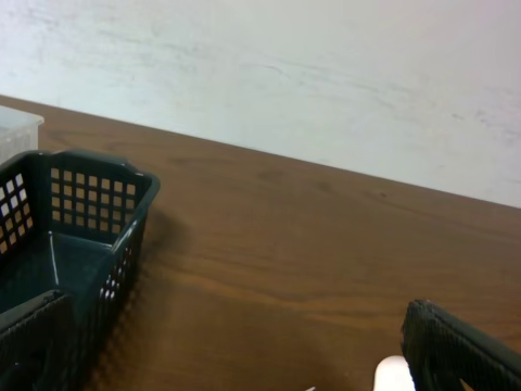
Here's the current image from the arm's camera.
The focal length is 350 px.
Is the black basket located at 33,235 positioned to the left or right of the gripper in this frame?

left

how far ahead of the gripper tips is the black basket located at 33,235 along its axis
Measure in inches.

8.7 in

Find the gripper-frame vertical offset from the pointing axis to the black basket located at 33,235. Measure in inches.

down 4.2 in

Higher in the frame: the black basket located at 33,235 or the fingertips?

the black basket located at 33,235

